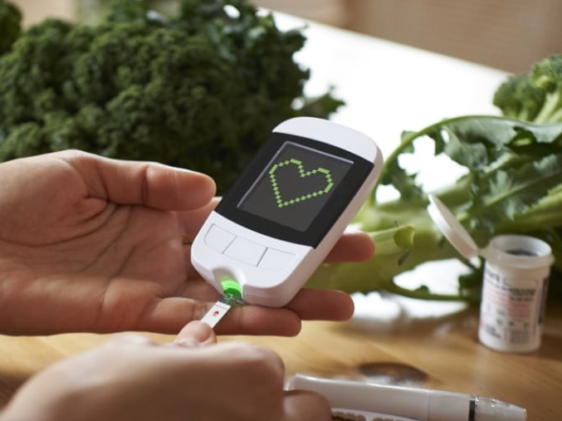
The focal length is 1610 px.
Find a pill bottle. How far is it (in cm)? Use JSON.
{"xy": [505, 282], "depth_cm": 72.0}
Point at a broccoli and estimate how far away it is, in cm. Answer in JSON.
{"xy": [536, 183], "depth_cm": 75.8}
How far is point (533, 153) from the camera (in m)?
0.761
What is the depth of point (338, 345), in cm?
74.3
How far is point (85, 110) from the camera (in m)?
0.840
